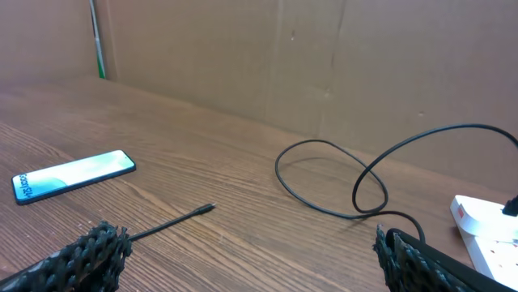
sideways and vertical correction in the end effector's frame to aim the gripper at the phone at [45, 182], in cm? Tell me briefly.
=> The gripper should go 31.1 cm left and 13.8 cm down.
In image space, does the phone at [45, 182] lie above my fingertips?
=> Yes.
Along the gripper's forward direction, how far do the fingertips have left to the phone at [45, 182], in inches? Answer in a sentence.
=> For the fingertips to be even with the phone at [45, 182], the arm must advance 9.8 in.
